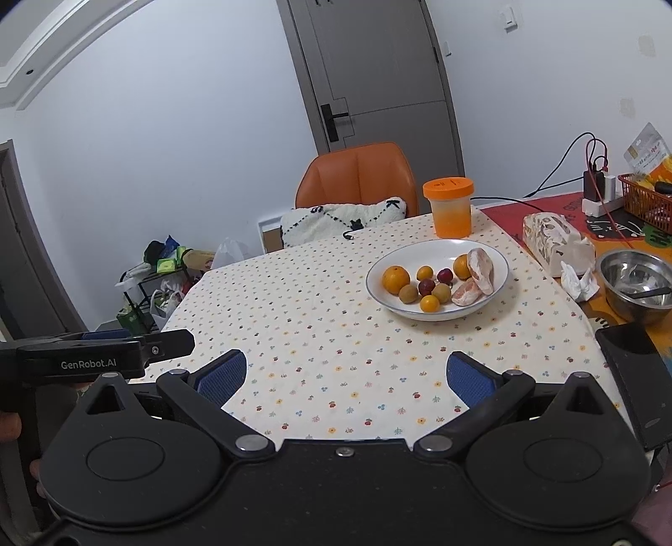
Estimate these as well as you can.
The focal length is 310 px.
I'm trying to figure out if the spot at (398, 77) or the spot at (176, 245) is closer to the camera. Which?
spot at (398, 77)
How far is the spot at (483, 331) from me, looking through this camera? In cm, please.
36
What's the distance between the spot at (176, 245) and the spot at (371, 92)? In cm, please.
165
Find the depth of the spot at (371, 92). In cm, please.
166
